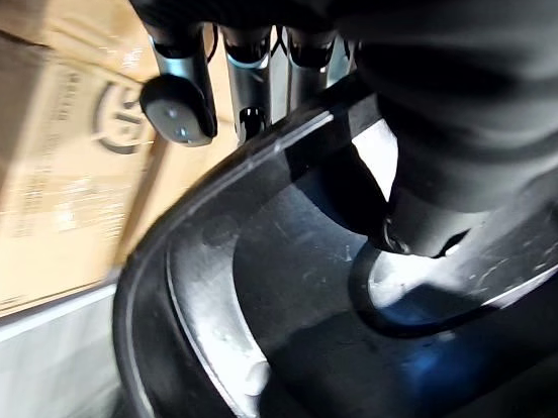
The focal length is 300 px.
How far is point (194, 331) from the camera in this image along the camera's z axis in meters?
0.15

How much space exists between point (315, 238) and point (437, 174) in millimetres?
85

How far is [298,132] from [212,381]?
137 millimetres

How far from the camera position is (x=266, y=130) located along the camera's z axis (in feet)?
0.30

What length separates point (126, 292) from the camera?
4.31 inches

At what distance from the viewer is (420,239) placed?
0.318 feet

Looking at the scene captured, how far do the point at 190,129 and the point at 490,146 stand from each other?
10.6 centimetres

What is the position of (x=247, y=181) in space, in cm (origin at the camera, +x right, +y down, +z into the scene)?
(-1.0, -0.9, 9.6)

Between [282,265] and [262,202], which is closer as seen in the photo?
[262,202]

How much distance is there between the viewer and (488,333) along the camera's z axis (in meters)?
0.18

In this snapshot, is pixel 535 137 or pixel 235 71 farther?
pixel 235 71

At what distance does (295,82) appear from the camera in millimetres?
123

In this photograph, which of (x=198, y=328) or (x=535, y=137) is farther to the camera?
(x=198, y=328)

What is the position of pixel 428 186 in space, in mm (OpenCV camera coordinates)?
(39, -6, 78)

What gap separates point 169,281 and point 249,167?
0.07 meters

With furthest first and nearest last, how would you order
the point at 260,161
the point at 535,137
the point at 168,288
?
the point at 168,288 → the point at 260,161 → the point at 535,137

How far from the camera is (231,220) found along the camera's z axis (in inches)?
4.33

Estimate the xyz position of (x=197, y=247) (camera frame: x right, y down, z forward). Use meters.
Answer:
(-0.033, 0.016, 0.129)

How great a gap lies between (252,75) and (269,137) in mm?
47

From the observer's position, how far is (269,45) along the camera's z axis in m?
0.12

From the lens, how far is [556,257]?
0.17 meters

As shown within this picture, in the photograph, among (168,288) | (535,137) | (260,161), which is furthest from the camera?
(168,288)

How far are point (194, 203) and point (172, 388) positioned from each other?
96 mm
